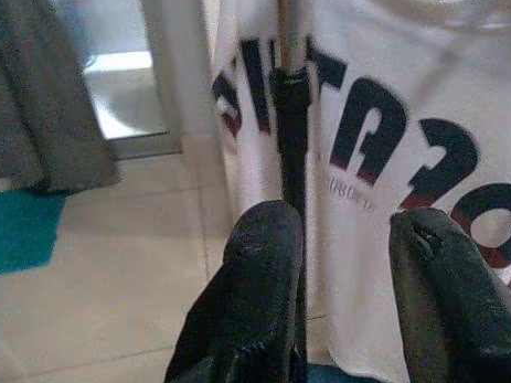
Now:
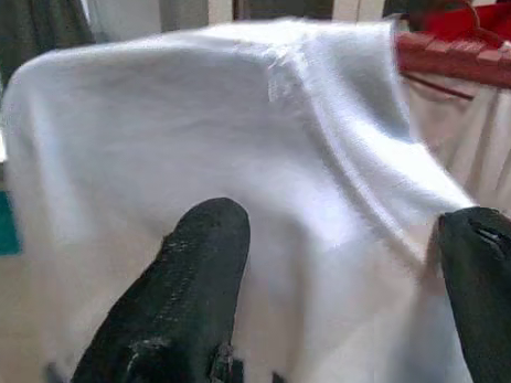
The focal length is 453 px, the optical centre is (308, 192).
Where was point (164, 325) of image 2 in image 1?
on the gripper
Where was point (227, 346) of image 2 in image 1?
on the gripper
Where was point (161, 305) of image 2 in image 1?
on the gripper
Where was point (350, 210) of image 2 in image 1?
moved
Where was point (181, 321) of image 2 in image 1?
on the gripper
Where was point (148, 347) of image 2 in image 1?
on the gripper
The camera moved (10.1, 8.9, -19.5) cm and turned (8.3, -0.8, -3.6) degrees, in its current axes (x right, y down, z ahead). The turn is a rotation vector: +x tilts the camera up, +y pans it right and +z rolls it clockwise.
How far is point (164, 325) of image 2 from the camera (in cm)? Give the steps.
Same point in image 1: it moves with the camera, so can't triangulate
Depth by eye ~ 6.1 cm
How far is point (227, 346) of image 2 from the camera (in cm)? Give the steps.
Same point in image 1: it moves with the camera, so can't triangulate
Depth by eye ~ 8.0 cm
